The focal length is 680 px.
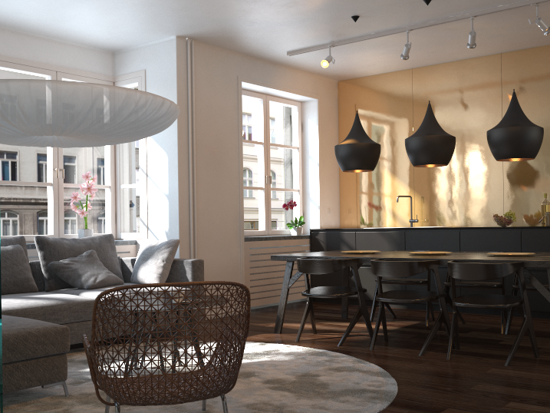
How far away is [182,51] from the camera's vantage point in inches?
262

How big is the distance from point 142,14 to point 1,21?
4.19ft

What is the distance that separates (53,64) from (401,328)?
415 cm

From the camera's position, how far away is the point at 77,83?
3.27 meters

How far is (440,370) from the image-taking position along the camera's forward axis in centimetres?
431

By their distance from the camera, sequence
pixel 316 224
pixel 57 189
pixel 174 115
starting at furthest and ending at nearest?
1. pixel 316 224
2. pixel 57 189
3. pixel 174 115

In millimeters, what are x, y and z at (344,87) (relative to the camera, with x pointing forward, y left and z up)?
(8762, -897, 1522)

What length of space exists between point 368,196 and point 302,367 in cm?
438

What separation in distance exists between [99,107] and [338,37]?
390cm

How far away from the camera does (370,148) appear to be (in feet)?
19.3

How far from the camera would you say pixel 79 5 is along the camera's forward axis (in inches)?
223

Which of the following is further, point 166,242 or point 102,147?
point 102,147

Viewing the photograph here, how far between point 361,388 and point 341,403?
0.33 m

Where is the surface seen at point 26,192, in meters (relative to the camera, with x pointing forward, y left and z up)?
(52.12, 19.12, 1.09)

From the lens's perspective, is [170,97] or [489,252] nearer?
[489,252]

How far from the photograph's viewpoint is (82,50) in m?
6.88

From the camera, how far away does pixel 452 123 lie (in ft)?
25.7

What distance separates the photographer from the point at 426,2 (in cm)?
565

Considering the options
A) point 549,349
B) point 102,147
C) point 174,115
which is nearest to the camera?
point 174,115

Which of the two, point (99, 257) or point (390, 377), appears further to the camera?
point (99, 257)

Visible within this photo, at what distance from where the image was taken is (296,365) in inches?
176

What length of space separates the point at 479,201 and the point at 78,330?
4701 mm

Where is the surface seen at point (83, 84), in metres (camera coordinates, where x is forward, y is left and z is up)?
(3.28, 0.92, 0.59)
